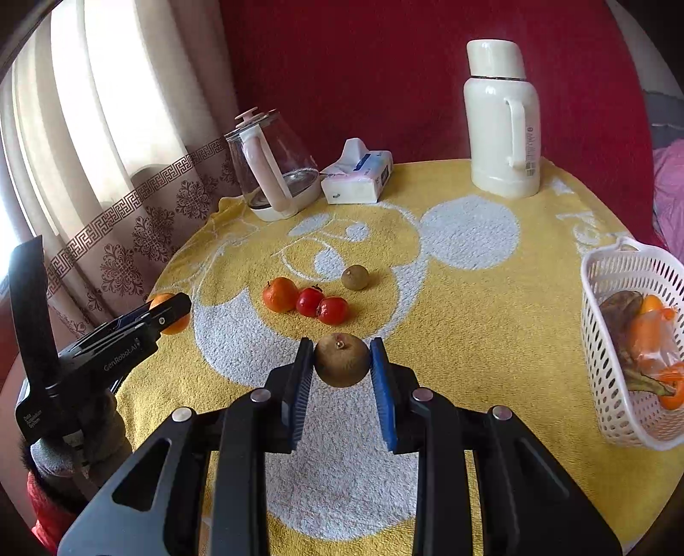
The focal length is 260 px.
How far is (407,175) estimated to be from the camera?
442 mm

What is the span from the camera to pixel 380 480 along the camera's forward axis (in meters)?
0.135

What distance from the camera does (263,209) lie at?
0.450m

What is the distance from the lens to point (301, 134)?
909 millimetres

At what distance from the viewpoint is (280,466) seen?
0.512ft

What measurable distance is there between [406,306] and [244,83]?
1.148 m

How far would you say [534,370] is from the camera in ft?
0.498

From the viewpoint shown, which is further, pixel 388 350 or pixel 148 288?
pixel 148 288

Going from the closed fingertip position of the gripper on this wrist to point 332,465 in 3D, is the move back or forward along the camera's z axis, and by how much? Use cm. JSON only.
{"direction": "forward", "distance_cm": 2.2}

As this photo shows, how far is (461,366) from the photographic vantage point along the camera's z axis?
179 millimetres

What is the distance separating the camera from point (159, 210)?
66.2 cm

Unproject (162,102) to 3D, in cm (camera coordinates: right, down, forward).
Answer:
(-53.7, -54.1, 52.4)

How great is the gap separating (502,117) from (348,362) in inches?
14.17

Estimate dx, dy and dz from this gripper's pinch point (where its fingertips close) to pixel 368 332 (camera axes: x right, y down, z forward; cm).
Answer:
(2.5, 1.1, 10.2)

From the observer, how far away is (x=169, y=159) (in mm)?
619

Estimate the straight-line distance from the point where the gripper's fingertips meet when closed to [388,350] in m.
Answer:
0.094

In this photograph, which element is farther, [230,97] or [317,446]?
[230,97]

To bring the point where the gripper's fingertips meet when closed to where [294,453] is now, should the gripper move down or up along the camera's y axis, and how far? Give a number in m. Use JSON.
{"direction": "down", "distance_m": 0.093}

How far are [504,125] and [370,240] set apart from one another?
25.1 cm

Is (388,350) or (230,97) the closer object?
(388,350)

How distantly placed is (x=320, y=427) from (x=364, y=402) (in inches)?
1.51

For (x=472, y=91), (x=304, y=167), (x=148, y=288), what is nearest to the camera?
(x=472, y=91)

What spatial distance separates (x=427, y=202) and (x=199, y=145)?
801mm

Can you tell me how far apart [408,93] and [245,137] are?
2.099 feet

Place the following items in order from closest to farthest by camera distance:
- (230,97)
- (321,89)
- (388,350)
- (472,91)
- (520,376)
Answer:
(520,376) < (388,350) < (472,91) < (321,89) < (230,97)

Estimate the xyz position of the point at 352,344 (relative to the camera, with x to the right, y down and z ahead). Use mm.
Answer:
(6, 29, 117)

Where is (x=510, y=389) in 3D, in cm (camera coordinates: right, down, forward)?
(12.6, 8.0, 15.0)
